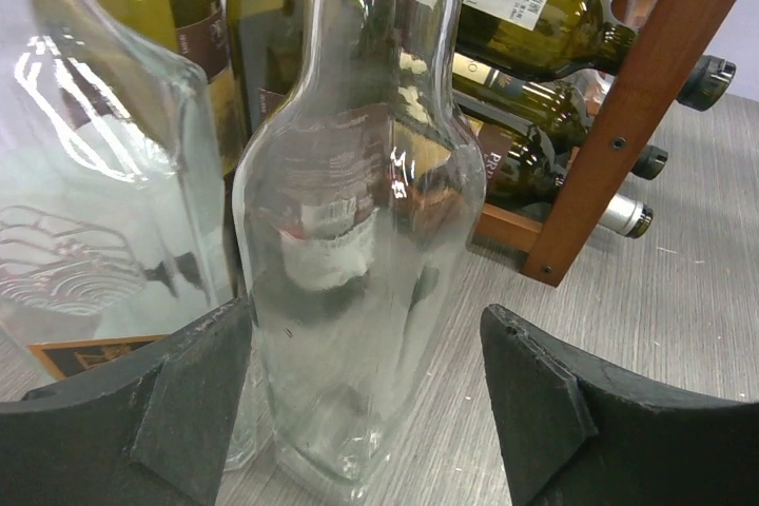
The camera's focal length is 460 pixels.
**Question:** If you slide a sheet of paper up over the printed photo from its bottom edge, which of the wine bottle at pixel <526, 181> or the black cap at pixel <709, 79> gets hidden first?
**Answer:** the wine bottle

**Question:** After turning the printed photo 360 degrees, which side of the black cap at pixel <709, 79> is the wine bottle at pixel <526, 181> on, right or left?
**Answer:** left

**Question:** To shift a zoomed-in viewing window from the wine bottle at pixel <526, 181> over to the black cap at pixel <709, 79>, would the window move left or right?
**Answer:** right

